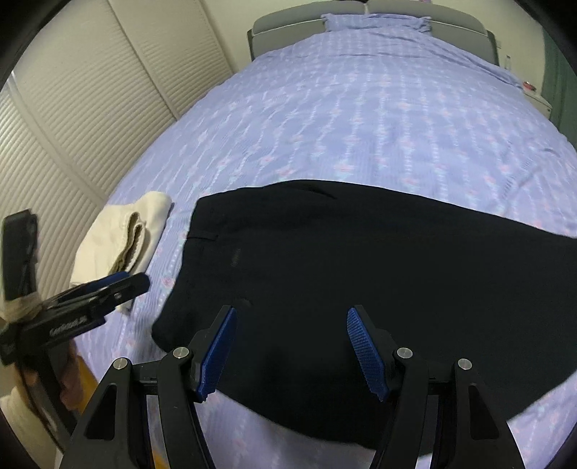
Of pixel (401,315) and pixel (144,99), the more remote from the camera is pixel (144,99).
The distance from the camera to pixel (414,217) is 227 mm.
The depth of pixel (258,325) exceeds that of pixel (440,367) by 159 mm.
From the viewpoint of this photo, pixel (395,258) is 215 mm away.
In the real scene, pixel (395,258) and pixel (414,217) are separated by 58 mm, point to point.
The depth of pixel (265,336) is 214 mm.
